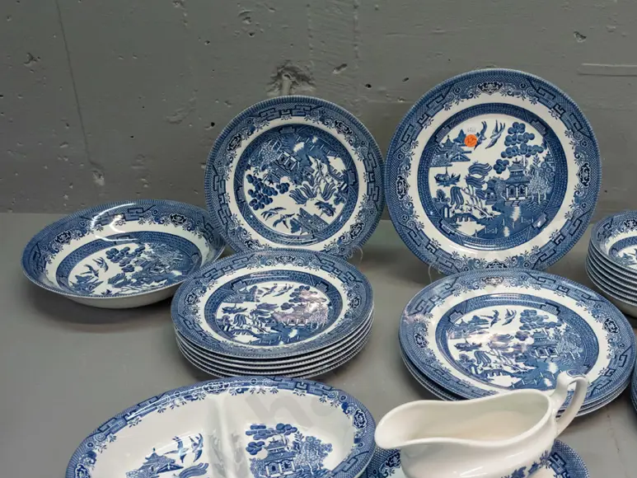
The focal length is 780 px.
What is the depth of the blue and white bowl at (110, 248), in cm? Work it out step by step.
Endpoints: (22, 250), (223, 250)
Physical size ≈ 23.9 cm
Apparent size = 223 − 22 = 201 px
Depth = focal length × physical size ÷ apparent size = 780 × 23.9 ÷ 201 = 92.7 cm
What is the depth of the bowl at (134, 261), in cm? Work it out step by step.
Endpoints: (24, 275), (219, 236)
Physical size ≈ 23.6 cm
Apparent size = √((219 − 24)² + (275 − 236)²) = 199 px
Depth = focal length × physical size ÷ apparent size = 780 × 23.6 ÷ 199 = 92.5 cm
